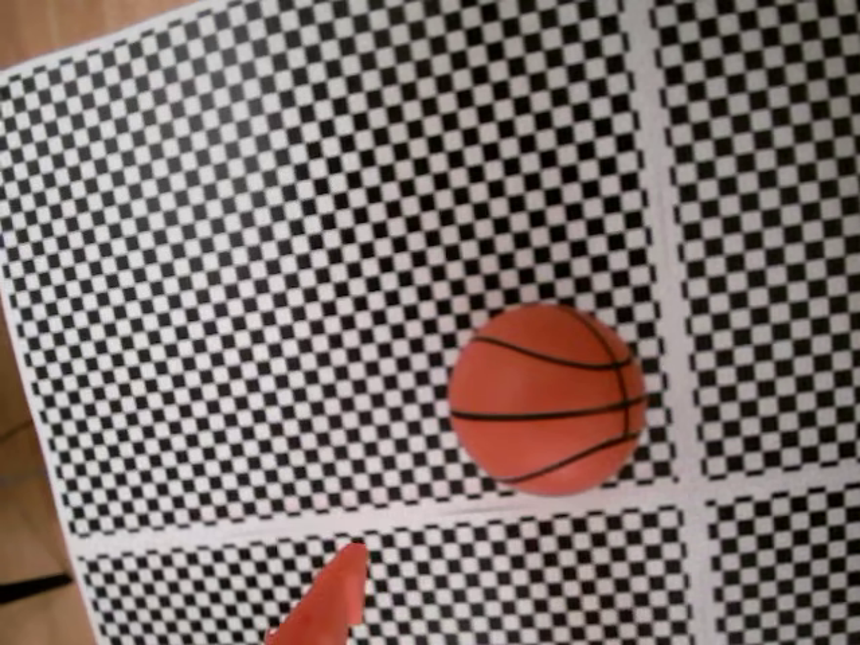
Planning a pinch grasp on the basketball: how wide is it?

2.3in.

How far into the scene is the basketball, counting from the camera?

5.1in.

